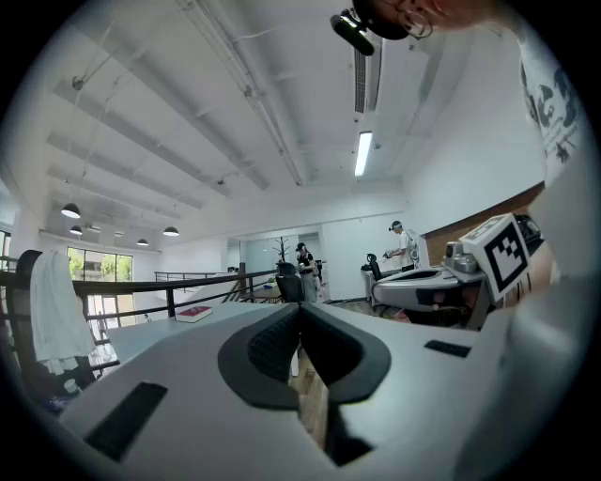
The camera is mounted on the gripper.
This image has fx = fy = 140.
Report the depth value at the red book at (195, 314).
Estimated at 32.1 in.
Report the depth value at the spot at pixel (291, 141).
Estimated at 101.6 in.
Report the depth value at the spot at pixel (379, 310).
Estimated at 98.3 in.
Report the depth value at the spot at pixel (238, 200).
Estimated at 188.2 in.
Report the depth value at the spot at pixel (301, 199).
Estimated at 167.4 in.
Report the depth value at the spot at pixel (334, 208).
Estimated at 156.4 in.
